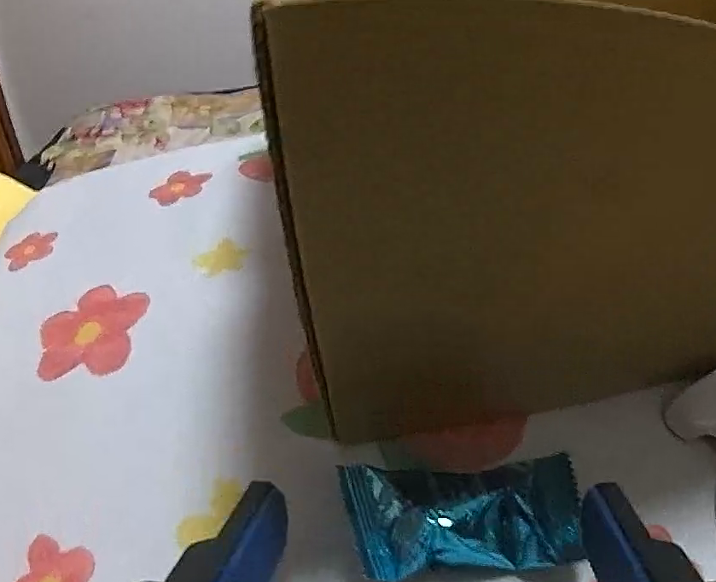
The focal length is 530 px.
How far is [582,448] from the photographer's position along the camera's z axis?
0.469 feet

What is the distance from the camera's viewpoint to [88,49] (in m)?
1.656

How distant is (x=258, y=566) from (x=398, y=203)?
76 mm

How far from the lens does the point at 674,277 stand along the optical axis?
0.378 feet

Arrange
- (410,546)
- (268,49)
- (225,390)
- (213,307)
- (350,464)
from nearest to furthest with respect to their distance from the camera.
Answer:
(268,49) < (410,546) < (350,464) < (225,390) < (213,307)

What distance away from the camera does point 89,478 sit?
15.0 centimetres

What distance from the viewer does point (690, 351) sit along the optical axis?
141 millimetres

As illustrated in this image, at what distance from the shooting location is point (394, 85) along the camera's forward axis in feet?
0.255

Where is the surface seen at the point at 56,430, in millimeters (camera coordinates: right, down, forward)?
(-113, 46, 165)

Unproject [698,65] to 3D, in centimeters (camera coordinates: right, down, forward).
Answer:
(5.9, -4.4, 7.4)

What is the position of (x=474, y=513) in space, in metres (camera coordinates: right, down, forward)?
(0.027, 0.052, 0.114)

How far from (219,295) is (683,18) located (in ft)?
0.606

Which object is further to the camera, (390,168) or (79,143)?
(79,143)

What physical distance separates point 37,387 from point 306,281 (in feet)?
0.480

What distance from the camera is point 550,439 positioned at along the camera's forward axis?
0.147 meters

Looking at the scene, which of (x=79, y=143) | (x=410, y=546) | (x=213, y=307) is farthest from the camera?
(x=79, y=143)

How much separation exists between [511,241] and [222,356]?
0.390 feet

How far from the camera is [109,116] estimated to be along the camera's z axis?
3.582 ft

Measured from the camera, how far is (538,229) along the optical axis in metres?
0.101

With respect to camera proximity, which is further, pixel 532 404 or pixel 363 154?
pixel 532 404

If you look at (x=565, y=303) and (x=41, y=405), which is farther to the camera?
(x=41, y=405)

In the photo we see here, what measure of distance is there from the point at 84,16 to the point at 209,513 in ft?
6.766

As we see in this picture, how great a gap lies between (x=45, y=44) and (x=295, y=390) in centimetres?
211.7
